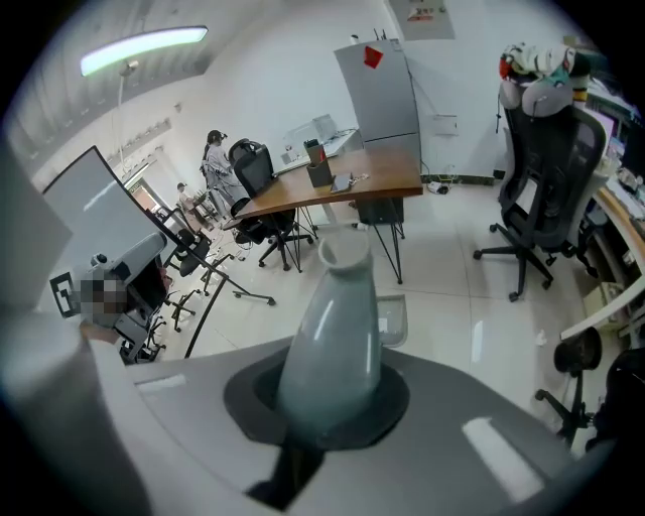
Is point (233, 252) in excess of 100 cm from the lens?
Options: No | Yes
Yes
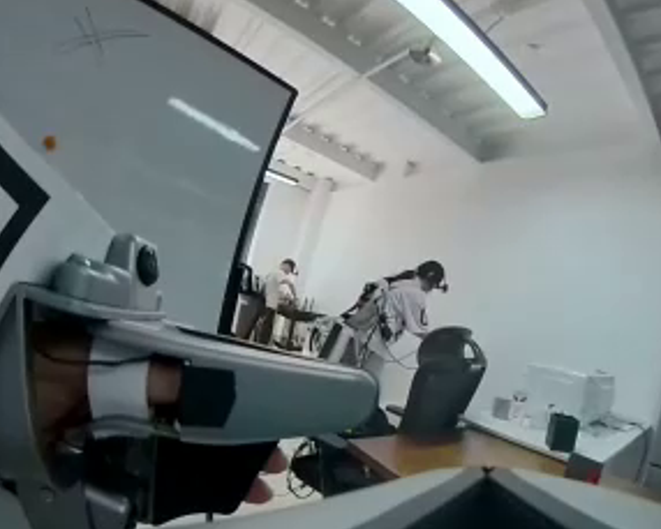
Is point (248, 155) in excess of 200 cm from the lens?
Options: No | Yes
No
